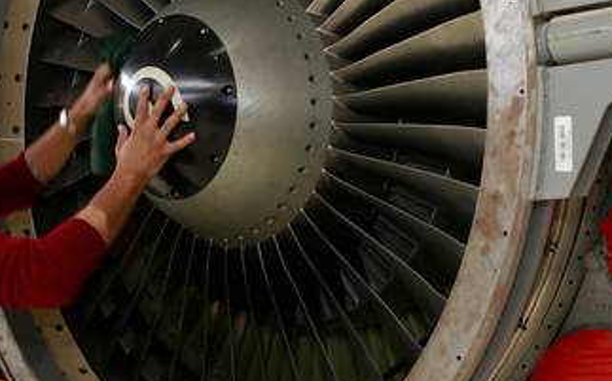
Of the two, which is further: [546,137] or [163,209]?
[163,209]

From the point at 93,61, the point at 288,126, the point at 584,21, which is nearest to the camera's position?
the point at 584,21

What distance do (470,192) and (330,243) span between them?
1.23ft

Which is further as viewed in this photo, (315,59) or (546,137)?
(315,59)

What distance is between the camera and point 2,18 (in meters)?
2.46

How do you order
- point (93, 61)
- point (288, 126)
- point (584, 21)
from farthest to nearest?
point (93, 61) > point (288, 126) > point (584, 21)

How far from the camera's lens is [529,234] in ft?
5.08

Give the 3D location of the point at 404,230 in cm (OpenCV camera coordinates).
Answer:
(21, 8, 210)

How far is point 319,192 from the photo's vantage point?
2.13m

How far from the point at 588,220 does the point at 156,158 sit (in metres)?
0.89

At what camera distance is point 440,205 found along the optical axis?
6.75ft

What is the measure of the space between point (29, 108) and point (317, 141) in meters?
0.90

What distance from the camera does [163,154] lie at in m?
2.05

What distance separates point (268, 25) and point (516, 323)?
0.88m

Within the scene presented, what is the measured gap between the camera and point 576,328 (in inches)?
71.8

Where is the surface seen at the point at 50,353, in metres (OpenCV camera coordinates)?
(-0.61, 0.39, 2.37)

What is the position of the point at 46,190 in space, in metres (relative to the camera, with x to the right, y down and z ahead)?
(-0.66, 0.00, 2.50)

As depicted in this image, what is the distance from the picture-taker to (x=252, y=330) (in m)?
2.34

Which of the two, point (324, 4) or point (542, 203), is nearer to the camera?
point (542, 203)

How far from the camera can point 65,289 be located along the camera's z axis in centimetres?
195

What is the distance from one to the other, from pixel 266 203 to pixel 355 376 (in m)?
0.43

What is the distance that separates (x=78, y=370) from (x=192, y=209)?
1.68ft

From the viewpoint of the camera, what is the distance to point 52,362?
2.36 meters
